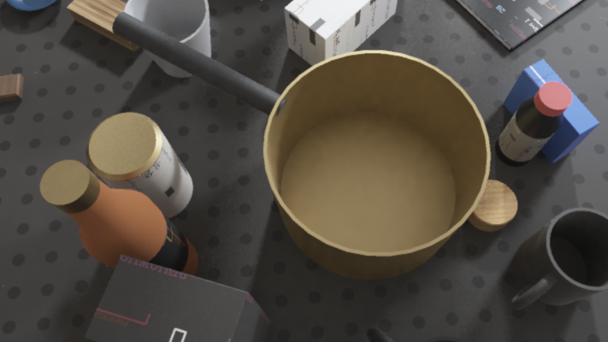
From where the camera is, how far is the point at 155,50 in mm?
490

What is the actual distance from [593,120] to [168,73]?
0.467 m

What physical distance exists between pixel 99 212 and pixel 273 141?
18.4 cm

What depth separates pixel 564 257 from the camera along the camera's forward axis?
0.527m

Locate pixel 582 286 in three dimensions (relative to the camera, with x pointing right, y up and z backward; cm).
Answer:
(23.6, -9.8, -43.6)

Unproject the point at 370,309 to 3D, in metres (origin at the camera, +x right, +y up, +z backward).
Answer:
(0.066, -0.137, -0.520)

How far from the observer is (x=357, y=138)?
23.16 inches

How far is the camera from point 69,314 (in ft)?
1.747

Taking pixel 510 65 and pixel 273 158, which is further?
pixel 510 65

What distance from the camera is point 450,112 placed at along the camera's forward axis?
1.696ft

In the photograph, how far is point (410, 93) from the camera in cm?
54.4

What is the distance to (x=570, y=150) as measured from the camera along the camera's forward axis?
565mm

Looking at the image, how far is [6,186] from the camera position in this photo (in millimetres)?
588

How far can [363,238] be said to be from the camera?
0.544 m

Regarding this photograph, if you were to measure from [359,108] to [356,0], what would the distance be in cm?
11.9

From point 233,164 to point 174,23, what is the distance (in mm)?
194

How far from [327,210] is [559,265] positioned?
0.242 metres

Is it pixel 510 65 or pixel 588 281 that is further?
pixel 510 65

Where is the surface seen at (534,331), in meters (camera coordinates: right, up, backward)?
(0.224, -0.156, -0.505)

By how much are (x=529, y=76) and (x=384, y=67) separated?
155 mm
